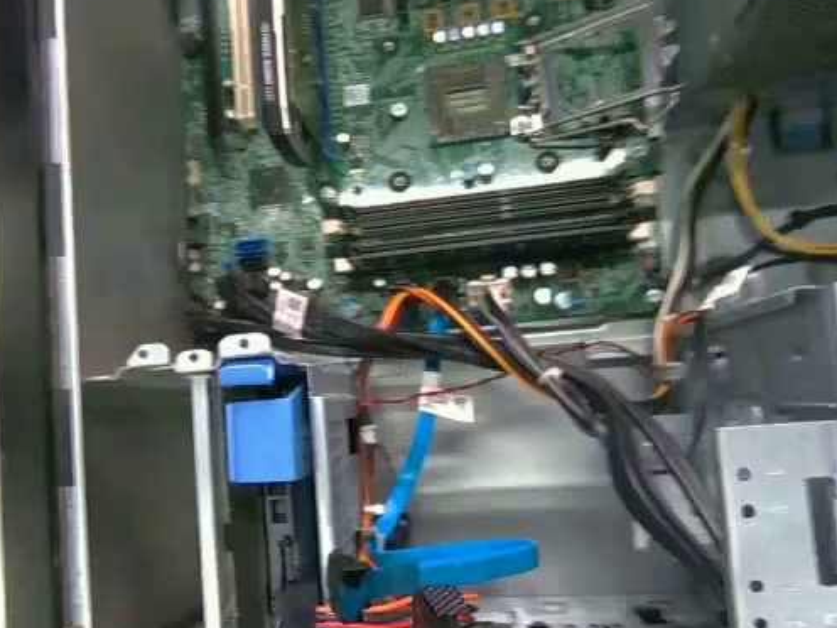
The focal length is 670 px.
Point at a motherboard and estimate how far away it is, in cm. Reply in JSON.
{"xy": [414, 113], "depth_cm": 34.5}
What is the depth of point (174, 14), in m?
0.357
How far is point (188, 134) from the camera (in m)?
0.361
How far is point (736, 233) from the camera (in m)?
0.324
